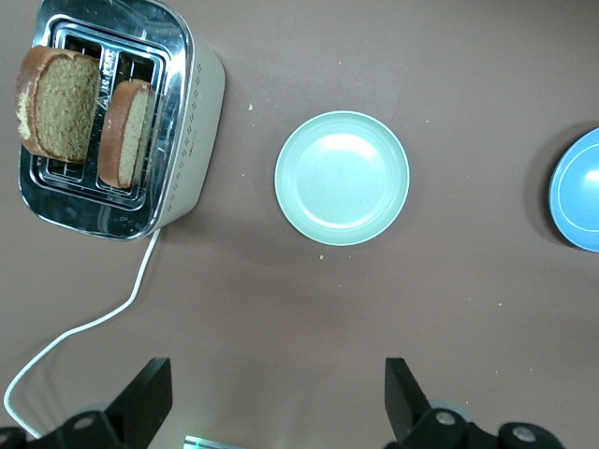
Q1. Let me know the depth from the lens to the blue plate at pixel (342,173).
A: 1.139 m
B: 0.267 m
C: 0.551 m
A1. C

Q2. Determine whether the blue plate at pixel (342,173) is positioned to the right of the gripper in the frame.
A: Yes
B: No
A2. A

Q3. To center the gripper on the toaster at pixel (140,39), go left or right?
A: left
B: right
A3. A

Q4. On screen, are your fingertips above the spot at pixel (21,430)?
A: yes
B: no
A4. A

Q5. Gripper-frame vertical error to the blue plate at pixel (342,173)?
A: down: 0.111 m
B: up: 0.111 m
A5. B

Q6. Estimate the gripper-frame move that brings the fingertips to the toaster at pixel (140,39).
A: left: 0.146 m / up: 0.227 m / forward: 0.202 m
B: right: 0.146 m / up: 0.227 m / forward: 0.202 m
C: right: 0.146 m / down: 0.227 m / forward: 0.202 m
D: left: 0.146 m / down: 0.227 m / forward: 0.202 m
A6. A

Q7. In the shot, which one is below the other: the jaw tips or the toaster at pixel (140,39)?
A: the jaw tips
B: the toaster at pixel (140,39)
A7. A

